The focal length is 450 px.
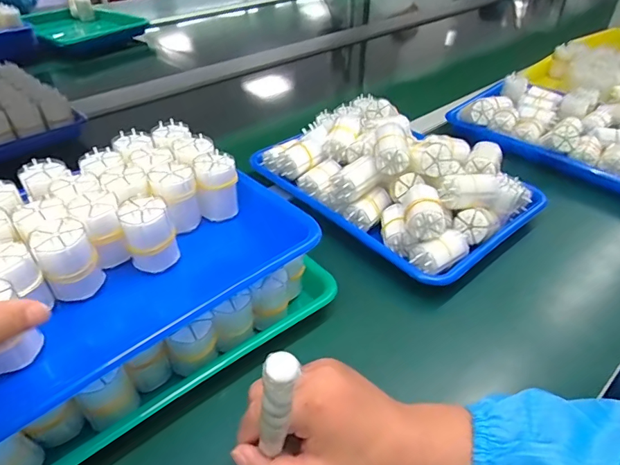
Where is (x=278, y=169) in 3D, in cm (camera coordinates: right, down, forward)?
(-4.2, -8.4, 60.5)

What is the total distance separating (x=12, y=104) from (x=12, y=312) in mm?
590

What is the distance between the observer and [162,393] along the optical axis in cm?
38.1

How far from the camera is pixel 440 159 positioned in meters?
0.515

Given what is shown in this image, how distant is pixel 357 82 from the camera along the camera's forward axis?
7.351ft

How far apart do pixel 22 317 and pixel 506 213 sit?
0.483 metres

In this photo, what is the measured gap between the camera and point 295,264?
1.525ft

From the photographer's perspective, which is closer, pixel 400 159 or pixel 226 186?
pixel 226 186

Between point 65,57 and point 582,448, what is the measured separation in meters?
1.287

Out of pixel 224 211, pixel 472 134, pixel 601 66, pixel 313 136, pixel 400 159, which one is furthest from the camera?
pixel 601 66

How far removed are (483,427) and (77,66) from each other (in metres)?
1.248

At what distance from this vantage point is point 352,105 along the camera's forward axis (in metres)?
0.696

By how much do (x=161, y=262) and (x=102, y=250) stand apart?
0.168 ft

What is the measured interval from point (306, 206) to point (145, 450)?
0.311 m

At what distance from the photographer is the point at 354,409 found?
28.2cm

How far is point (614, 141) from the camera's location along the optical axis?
0.687 meters

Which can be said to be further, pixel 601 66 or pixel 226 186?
pixel 601 66

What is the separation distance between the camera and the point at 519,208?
0.568 metres

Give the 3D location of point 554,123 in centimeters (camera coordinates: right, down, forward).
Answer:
(39.4, -17.5, 72.8)

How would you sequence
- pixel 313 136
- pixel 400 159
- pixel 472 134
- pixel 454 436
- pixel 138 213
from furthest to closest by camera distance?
pixel 472 134 → pixel 313 136 → pixel 400 159 → pixel 138 213 → pixel 454 436

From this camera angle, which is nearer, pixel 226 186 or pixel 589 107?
pixel 226 186

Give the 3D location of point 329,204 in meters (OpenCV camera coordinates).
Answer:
(0.024, -0.035, 0.556)

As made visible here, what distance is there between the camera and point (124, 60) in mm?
1239
